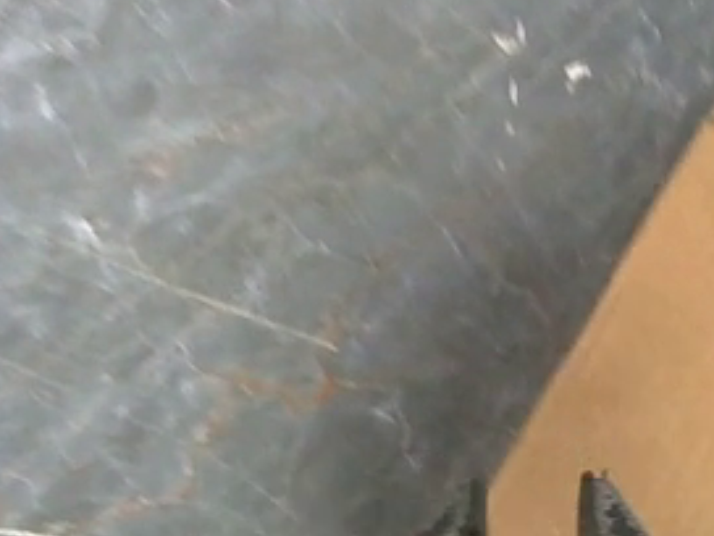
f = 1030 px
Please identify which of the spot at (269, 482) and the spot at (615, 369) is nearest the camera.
The spot at (615, 369)
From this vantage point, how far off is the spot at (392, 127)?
33 cm
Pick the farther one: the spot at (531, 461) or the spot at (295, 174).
The spot at (295, 174)
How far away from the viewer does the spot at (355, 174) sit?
33 cm
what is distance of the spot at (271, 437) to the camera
30 cm
